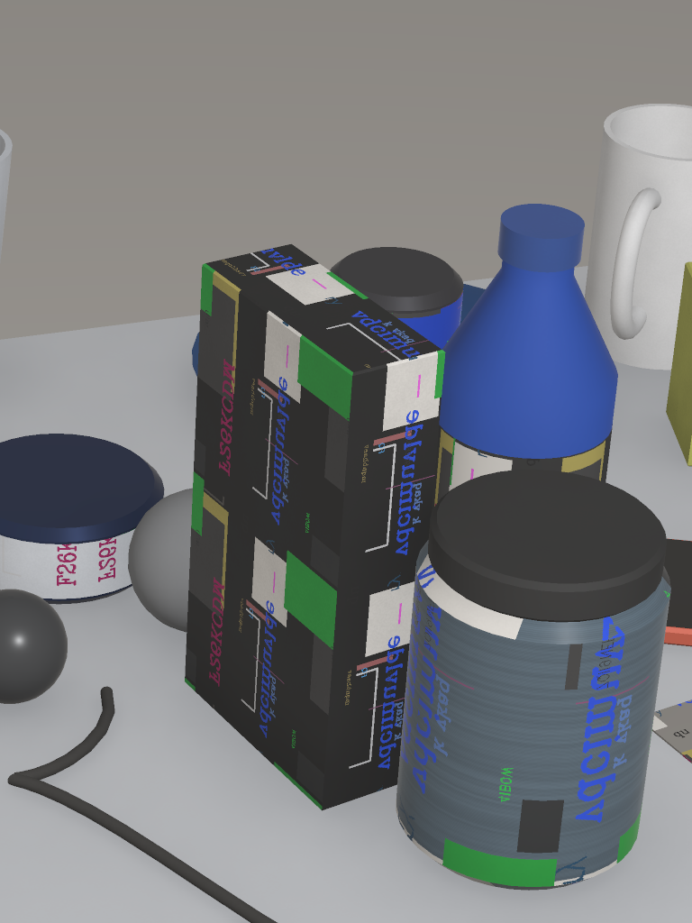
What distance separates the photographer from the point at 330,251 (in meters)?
3.247

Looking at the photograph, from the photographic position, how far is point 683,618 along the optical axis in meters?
1.174

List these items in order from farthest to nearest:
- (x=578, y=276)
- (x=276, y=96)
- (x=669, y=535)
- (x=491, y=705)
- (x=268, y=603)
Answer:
(x=276, y=96)
(x=578, y=276)
(x=669, y=535)
(x=268, y=603)
(x=491, y=705)

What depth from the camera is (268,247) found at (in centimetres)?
324.7

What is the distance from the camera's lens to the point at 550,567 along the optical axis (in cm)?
97.4

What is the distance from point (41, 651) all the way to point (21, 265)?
2115mm

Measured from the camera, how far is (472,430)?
1.060 m

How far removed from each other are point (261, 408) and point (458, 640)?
112 mm

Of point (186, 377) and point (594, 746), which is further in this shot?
point (186, 377)

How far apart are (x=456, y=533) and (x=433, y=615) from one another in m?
0.029

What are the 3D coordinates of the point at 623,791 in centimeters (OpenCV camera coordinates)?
(9.6, 11.4, 101.7)

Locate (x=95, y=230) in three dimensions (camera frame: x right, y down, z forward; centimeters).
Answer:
(-27.7, -25.5, 325.8)

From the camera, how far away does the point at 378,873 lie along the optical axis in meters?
1.030

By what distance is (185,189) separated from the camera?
3.369 metres

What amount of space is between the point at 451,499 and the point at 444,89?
8.919 ft

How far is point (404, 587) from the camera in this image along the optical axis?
1.032m

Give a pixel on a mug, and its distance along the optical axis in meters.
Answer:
(641,232), 1.322 meters

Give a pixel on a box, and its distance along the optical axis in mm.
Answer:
(308, 516), 1019 mm

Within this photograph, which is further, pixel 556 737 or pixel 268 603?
pixel 268 603
